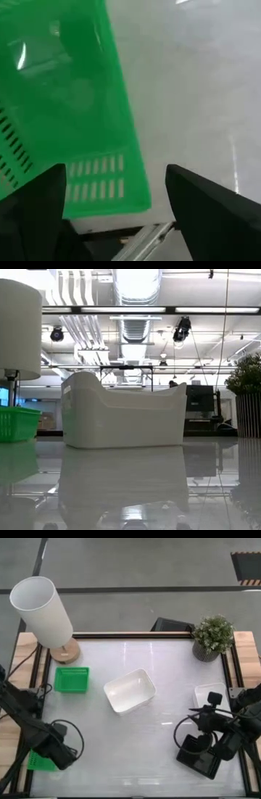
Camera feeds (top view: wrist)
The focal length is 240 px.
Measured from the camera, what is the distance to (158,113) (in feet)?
0.670

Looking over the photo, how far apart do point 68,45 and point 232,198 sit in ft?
0.496

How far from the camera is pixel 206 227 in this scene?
78 millimetres

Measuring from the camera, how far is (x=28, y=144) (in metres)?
0.226

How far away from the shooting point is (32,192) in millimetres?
70

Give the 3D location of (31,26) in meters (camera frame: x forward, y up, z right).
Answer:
(0.166, 0.077, -0.074)

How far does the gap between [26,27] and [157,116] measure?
0.126m

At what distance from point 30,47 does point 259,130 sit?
0.199 metres

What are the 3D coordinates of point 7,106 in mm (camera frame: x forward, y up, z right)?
(203, 22, -113)

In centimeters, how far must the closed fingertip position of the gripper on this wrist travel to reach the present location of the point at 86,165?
12.5

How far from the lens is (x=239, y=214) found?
0.216ft

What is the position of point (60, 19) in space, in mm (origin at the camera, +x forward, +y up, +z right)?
(164, 80, -50)

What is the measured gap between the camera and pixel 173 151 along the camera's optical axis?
22.6 cm

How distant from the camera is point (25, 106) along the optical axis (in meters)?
0.203

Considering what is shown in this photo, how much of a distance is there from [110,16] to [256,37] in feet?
0.327

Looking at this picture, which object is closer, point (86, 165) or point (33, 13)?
point (33, 13)

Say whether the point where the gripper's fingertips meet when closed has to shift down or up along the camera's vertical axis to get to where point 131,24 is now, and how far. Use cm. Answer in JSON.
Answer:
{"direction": "up", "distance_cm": 9.4}

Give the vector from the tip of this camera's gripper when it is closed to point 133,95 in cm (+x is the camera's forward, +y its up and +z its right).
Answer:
(8.5, 4.9, 0.8)

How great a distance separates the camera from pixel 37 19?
6.42 inches

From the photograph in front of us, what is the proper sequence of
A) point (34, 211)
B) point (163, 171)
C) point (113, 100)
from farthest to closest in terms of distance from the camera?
point (163, 171) > point (113, 100) > point (34, 211)

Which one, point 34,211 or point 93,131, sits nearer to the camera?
point 34,211

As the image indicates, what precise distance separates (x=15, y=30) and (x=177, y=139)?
0.162 metres

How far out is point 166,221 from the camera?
0.281 m

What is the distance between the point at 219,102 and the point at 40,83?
5.81 inches

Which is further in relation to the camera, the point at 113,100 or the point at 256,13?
the point at 113,100

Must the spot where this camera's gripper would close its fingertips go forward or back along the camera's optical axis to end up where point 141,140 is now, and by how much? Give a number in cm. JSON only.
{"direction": "forward", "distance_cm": 11.0}

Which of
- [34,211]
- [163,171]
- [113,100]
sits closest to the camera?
[34,211]
